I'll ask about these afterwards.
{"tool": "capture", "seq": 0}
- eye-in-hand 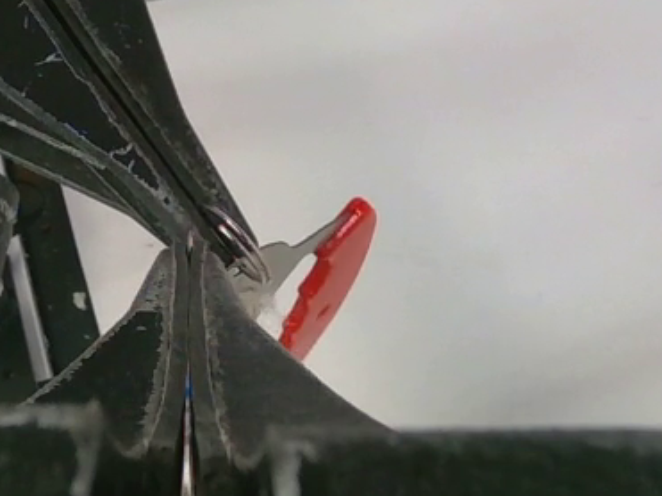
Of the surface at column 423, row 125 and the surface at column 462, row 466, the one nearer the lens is the surface at column 462, row 466.
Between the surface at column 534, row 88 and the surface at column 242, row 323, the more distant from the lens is the surface at column 534, row 88.
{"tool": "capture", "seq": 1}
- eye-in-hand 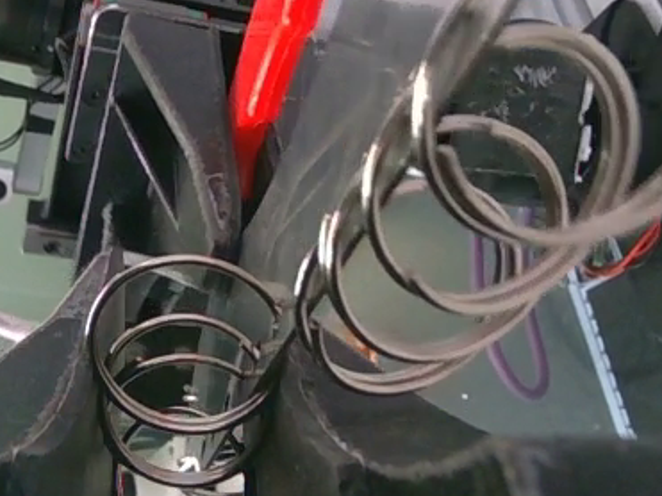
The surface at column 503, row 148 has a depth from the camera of 38.7 cm.
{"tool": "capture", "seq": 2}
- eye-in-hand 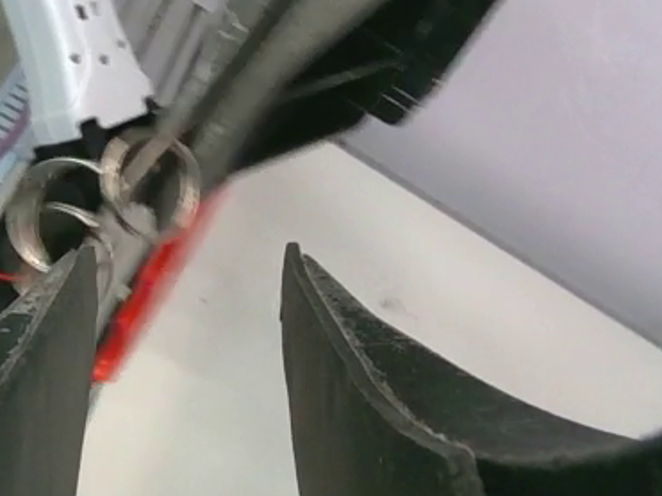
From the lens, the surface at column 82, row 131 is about 40.6 cm away.
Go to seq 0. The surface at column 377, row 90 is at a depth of 62.5 cm.
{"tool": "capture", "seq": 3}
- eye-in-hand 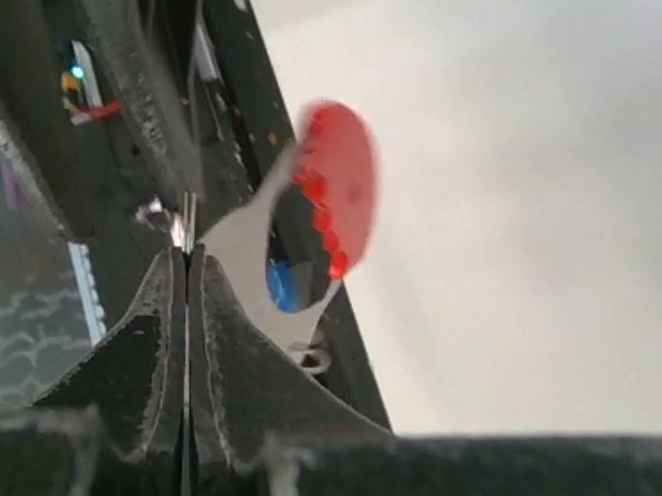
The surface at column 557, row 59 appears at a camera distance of 48.1 cm.
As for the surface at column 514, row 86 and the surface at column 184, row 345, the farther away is the surface at column 514, row 86.
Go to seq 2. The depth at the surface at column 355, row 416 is 8.4 cm.
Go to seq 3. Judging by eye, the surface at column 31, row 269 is 49.3 cm from the camera.
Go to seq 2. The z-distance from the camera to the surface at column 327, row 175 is 74.0 cm.
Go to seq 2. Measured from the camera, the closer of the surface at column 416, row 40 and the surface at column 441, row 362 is the surface at column 441, row 362.
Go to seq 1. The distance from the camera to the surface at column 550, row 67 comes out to 38.5 cm.
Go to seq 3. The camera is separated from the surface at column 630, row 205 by 46.6 cm.
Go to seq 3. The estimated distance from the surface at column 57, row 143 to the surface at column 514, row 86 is 37.1 cm.
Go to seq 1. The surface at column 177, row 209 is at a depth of 16.6 cm.
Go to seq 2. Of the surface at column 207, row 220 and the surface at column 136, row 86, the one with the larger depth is the surface at column 207, row 220.
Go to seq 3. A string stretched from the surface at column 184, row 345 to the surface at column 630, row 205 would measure 41.4 cm.
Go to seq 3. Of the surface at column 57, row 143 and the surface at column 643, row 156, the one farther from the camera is the surface at column 643, row 156.
